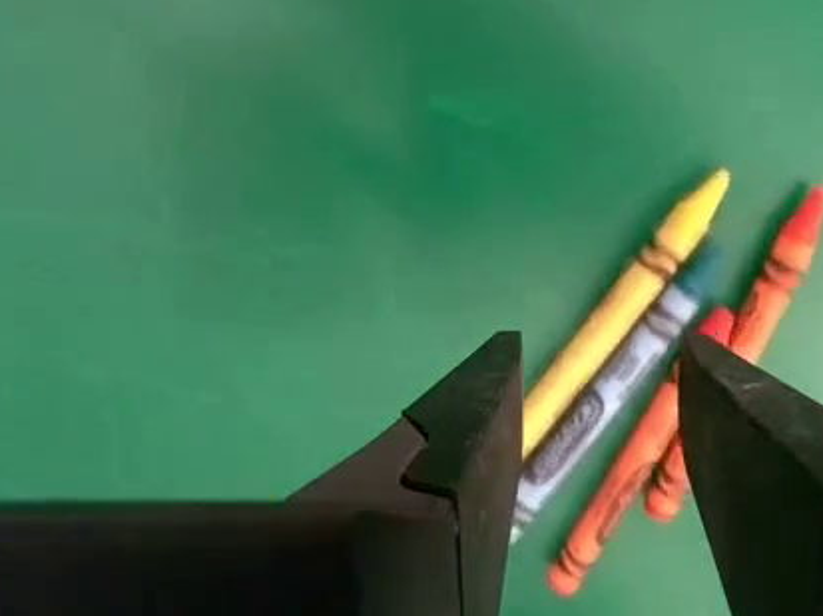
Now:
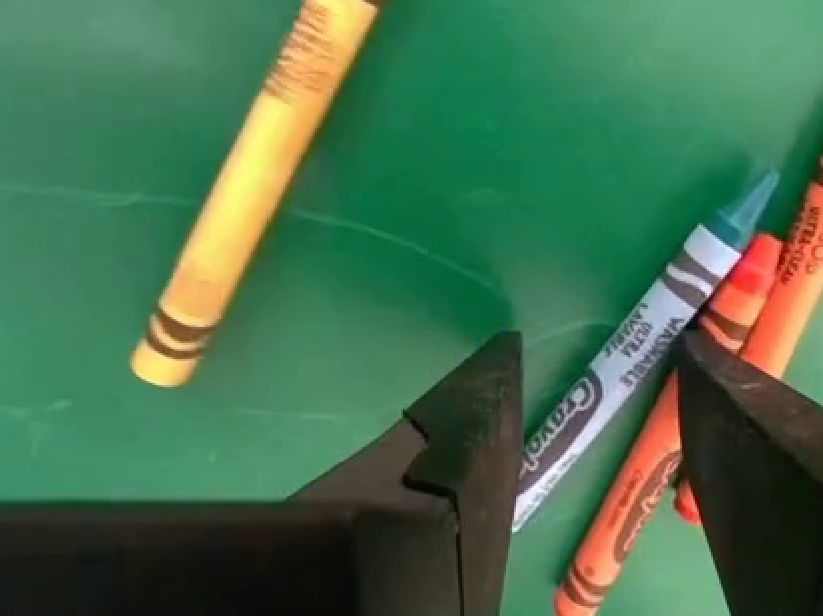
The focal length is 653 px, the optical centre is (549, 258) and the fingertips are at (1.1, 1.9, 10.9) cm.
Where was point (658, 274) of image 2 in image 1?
[641, 317]
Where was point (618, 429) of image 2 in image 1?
[609, 439]
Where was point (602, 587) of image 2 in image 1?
[586, 564]
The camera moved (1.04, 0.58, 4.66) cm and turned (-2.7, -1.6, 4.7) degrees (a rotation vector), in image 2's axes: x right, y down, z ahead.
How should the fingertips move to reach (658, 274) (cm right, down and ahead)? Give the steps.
Same point in image 1: (641, 317)
Lens distortion: too large to triangulate
Depth: about 11.3 cm
Right of the camera = (x - centre x) * depth / focal length = (658 - 549) * 11.3 / 653 = 1.9 cm
Down from the camera = (y - centre y) * depth / focal length = (274 - 258) * 11.3 / 653 = 0.3 cm
Offset = (right, down, depth) - fingertips = (1.9, 0.3, 11.3) - (1.1, 1.9, 10.9) = (0.8, -1.6, 0.4) cm
Between the fingers? maybe
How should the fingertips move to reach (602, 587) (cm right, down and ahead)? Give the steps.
Same point in image 1: (586, 564)
Lens distortion: small
Corrected for the turn = (586, 564) rotated by (2.7, 1.6, -4.7) degrees = (627, 523)
Disparity in y = 523 - 587 = -64 px
Pixels from centre = 523 - 258 = 265 px
Depth = (focal length * move down - pixels from centre * move ahead) / disparity = (653 * 0.58 - 265 * 4.66) / (-64) = (378.74 - 1234.9) / (-64) = -856.16 / (-64) = 13.4 cm
Right of the camera = (x - centre x) * depth / focal length = (602 - 549) * 13.4 / 653 = 1.1 cm
Down from the camera = (y - centre y) * depth / focal length = (587 - 258) * 13.4 / 653 = 6.8 cm
Offset = (right, down, depth) - fingertips = (1.1, 6.8, 13.4) - (1.1, 1.9, 10.9) = (0.0, 4.9, 2.5) cm
Between the fingers? no
